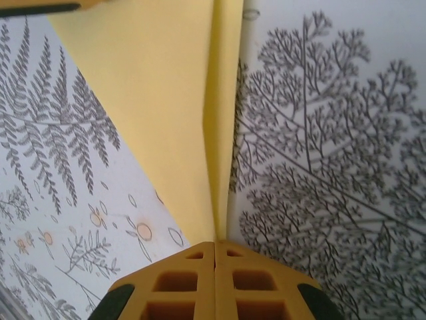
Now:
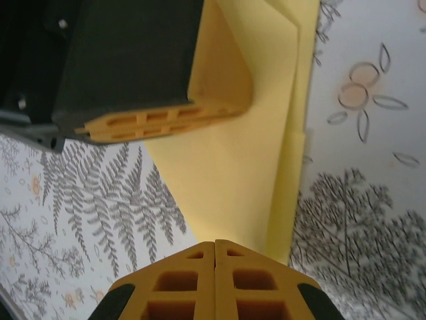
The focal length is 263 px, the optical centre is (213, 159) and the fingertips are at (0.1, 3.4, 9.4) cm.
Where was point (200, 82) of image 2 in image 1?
out of view
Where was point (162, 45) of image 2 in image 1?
out of view
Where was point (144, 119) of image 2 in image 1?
out of view
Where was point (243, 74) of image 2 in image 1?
out of view
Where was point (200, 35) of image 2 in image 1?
out of view
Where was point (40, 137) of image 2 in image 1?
out of view
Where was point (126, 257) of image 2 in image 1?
[65, 188]
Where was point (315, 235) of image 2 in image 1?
[266, 122]
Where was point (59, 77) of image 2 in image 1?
out of view
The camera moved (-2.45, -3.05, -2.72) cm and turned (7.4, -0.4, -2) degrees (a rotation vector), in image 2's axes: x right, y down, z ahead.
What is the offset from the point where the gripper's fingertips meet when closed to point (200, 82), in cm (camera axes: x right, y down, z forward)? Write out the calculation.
Match in image 1: out of view, so can't triangulate
Estimated depth: about 7.8 cm
Right of the camera = (x - centre x) * depth / focal length = (200 - 213) * 7.8 / 263 = -0.4 cm
Down from the camera = (y - centre y) * depth / focal length = (82 - 159) * 7.8 / 263 = -2.3 cm
From the fingertips = (right, down, depth) - fingertips = (-0.4, -2.3, 7.8) - (0.1, 3.4, 9.4) = (-0.5, -5.7, -1.6) cm
Between the fingers? no
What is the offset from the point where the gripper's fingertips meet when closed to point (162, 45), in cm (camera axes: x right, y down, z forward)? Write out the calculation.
Match in image 1: out of view, so can't triangulate
Estimated depth: about 7.5 cm
Right of the camera = (x - centre x) * depth / focal length = (162 - 213) * 7.5 / 263 = -1.5 cm
Down from the camera = (y - centre y) * depth / focal length = (45 - 159) * 7.5 / 263 = -3.3 cm
From the fingertips = (right, down, depth) - fingertips = (-1.5, -3.3, 7.5) - (0.1, 3.4, 9.4) = (-1.6, -6.7, -1.9) cm
Between the fingers? no
